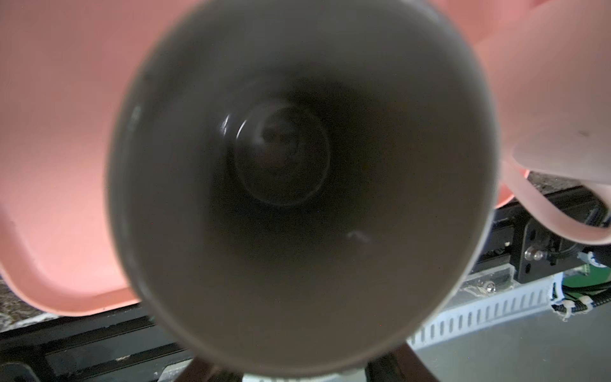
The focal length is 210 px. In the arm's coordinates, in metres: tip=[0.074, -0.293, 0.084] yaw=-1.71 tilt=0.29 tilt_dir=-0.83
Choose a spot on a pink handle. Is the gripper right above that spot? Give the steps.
Pink handle: at (535, 199)
Going straight down, the gripper lands at: (281, 237)
Error right in the image: about 0.152 m
Error up in the image: about 0.035 m
Image right, in the arm's axes = (cos(yaw), sin(yaw)) = (cos(-1.71), sin(-1.71)) = (-0.139, -0.990)
Image up, in the arm's axes = (-sin(yaw), cos(yaw)) = (0.990, -0.139)
Move = error right * image right + error up * image up = 0.152 * (-0.139, -0.990) + 0.035 * (0.990, -0.139) = (0.014, -0.155) m
New position = tip + move = (0.074, -0.293) + (0.014, -0.155) = (0.088, -0.448) m
Distance to move = sqrt(0.014^2 + (-0.155)^2) = 0.156 m
Lined up (within 0.02 m)? 0.156 >= 0.02, so no
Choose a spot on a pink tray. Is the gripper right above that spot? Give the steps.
Pink tray: at (75, 46)
Going straight down, the gripper lands at: (281, 237)
Error right in the image: about -0.111 m
Error up in the image: about 0.116 m
Image right, in the arm's axes = (cos(yaw), sin(yaw)) = (cos(-1.71), sin(-1.71)) = (-0.139, -0.990)
Image up, in the arm's axes = (-sin(yaw), cos(yaw)) = (0.990, -0.139)
Move = error right * image right + error up * image up = -0.111 * (-0.139, -0.990) + 0.116 * (0.990, -0.139) = (0.130, 0.094) m
New position = tip + move = (0.074, -0.293) + (0.130, 0.094) = (0.204, -0.199) m
Distance to move = sqrt(0.130^2 + 0.094^2) = 0.160 m
Lined up (within 0.02 m)? 0.160 >= 0.02, so no
